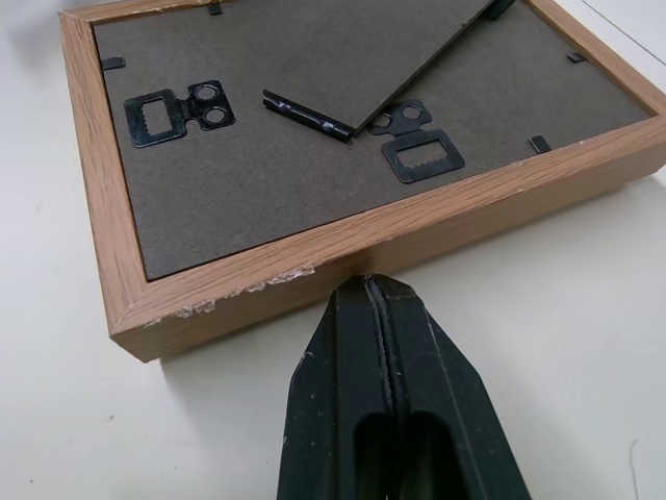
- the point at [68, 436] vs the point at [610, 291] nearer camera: point at [68, 436]
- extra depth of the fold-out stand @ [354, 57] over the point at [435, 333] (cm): 6.0
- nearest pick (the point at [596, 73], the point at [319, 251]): point at [319, 251]
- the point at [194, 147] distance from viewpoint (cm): 10.8
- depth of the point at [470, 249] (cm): 12.8
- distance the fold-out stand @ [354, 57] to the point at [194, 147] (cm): 6.0
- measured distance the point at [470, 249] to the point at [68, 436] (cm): 11.9
